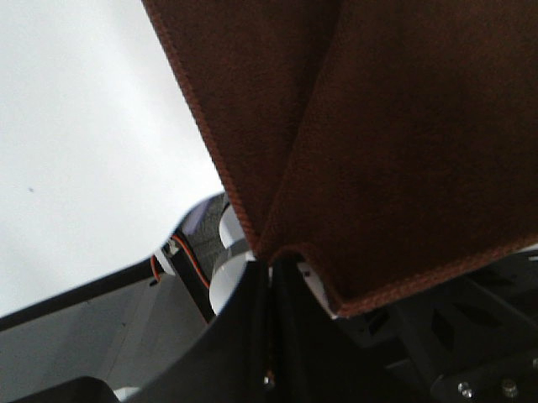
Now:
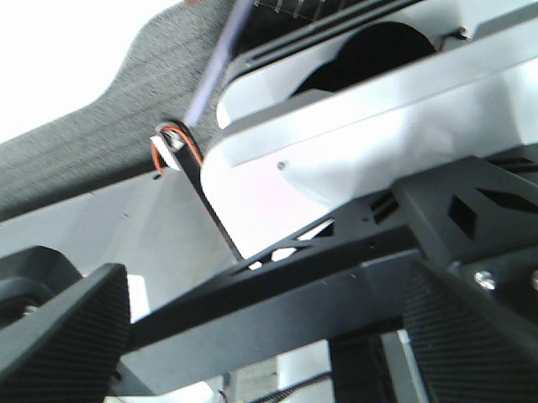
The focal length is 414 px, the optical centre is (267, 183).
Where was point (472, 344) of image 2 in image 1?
on the gripper
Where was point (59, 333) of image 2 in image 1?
on the gripper
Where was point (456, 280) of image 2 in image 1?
on the gripper
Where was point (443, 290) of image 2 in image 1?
on the gripper
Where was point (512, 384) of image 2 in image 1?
on the gripper
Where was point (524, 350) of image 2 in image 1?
on the gripper
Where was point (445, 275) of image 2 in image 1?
on the gripper
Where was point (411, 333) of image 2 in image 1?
on the gripper
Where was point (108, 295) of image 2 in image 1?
on the gripper
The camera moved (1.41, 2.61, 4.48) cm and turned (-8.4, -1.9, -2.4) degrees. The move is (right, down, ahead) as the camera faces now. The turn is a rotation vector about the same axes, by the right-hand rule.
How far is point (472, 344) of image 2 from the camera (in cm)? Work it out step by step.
In image 1: it moves with the camera, so can't triangulate
Estimated depth ≈ 8.8 cm
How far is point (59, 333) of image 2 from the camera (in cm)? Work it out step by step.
In image 1: it moves with the camera, so can't triangulate
Estimated depth ≈ 8.2 cm
